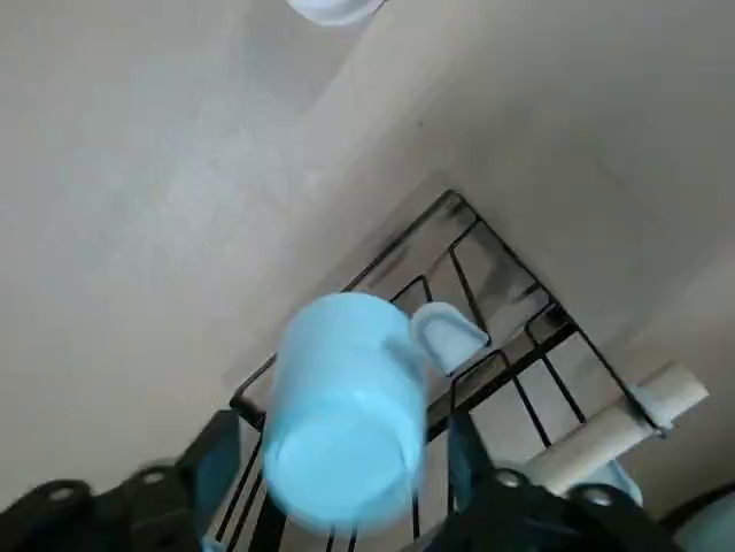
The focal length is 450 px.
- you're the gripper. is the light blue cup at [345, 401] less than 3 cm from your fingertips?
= yes
